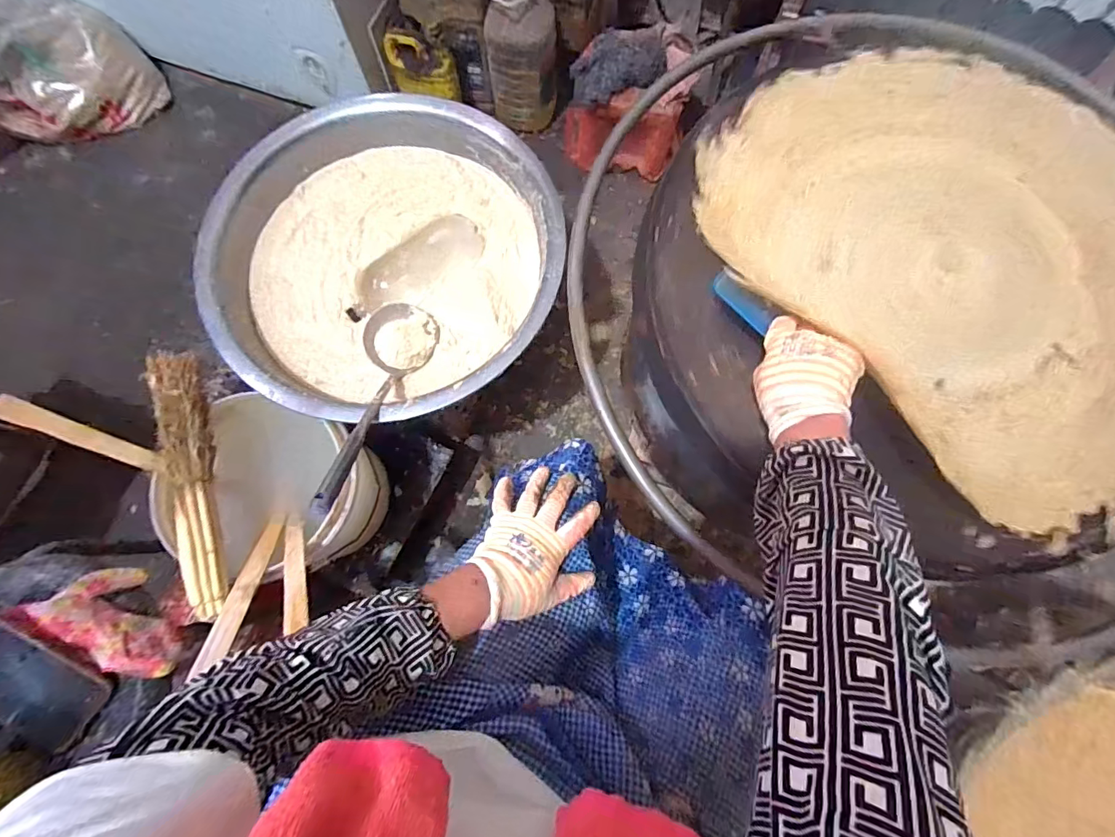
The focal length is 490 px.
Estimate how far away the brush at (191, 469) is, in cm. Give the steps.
Edges: (172, 351), (201, 621)
Actual size across the line of sight ~ 34.9 cm
Size in pixels = sqrt((201 - 172)**2 + (621 - 351)**2) = 272 px
Distance = focal length * actual size / size in pixels = 490 * 34.9 / 272 = 62.9 cm
